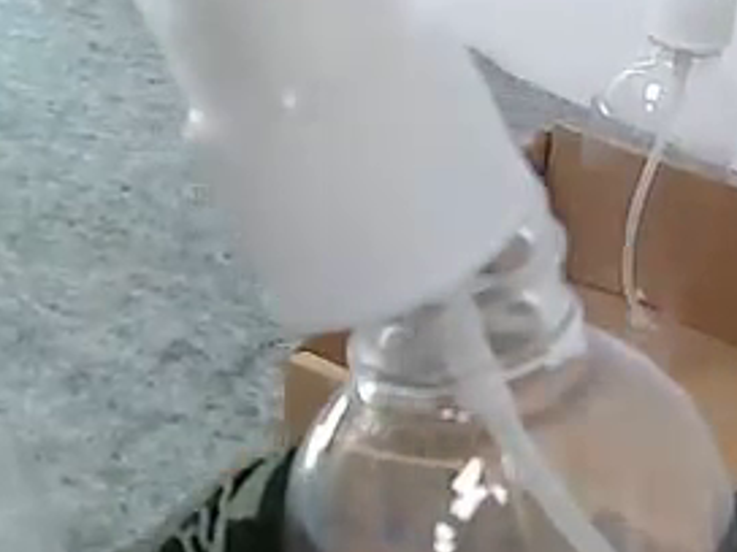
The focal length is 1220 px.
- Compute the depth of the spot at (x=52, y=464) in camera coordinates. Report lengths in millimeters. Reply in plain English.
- Roughly 324 millimeters.
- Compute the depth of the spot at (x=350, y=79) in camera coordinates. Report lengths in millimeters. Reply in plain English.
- Roughly 82 millimeters.
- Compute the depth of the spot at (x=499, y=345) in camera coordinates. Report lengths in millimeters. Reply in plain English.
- Roughly 97 millimeters.
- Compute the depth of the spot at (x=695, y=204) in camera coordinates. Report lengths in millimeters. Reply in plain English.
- Roughly 380 millimeters.
